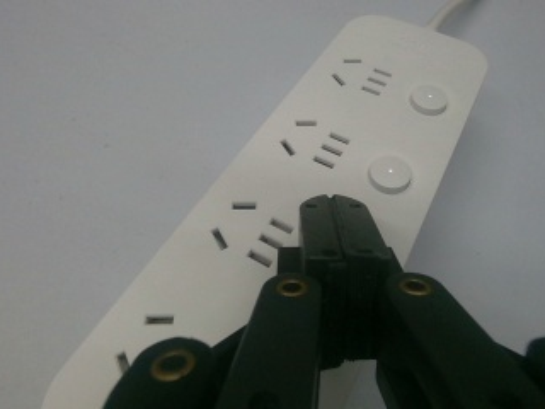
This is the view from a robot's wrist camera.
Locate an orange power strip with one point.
I'd need a view that shows the orange power strip, and this one doesn't.
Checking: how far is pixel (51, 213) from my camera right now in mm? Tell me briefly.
The camera sees pixel (51, 213) at a depth of 157 millimeters.
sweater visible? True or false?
false
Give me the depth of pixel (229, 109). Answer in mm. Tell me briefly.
The z-distance from the camera to pixel (229, 109) is 188 millimeters.
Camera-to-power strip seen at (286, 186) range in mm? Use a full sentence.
Relative to the camera, the power strip seen at (286, 186) sits at a depth of 125 millimeters.
